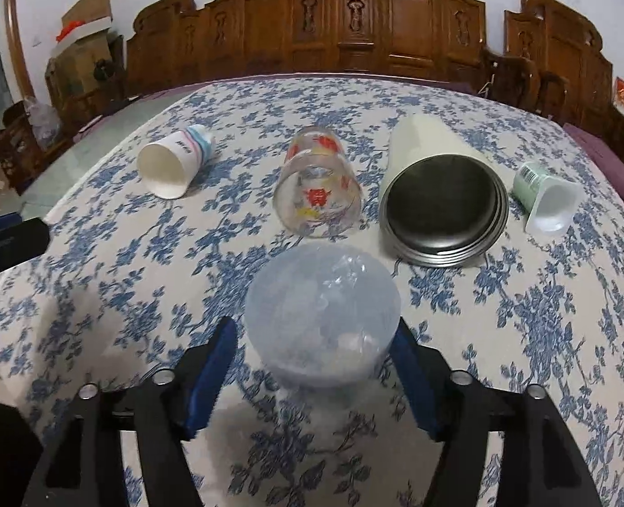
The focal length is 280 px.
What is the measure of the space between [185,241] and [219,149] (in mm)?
177

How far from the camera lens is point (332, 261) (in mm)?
107

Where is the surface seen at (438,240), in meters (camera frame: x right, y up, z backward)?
(0.096, 0.010, -0.198)

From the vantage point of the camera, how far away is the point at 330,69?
107.9 cm

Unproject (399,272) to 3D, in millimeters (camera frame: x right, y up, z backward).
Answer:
(64, -14, -196)

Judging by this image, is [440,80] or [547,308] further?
[440,80]

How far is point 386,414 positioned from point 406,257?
0.11 meters

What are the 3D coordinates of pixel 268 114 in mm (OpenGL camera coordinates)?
(-72, 231, -420)

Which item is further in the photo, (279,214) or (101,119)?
(101,119)

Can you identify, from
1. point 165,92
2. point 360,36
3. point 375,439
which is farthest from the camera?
point 165,92

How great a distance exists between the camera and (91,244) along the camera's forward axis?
0.24 meters

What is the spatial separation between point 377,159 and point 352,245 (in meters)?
0.14

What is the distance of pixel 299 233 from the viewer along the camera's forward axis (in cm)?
22.8

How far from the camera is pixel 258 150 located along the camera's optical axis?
0.34 meters

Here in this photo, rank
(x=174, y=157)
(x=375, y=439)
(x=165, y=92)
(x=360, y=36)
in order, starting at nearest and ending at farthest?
(x=375, y=439), (x=174, y=157), (x=360, y=36), (x=165, y=92)

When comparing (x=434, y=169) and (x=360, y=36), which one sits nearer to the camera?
(x=434, y=169)

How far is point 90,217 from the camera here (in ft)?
0.92

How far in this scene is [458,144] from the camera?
0.495 ft

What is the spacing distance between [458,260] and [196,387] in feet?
0.62

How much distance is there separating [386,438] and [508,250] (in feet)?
0.60

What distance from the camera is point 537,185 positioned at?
0.19 m

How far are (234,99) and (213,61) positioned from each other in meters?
1.03

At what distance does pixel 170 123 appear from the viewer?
0.47 meters
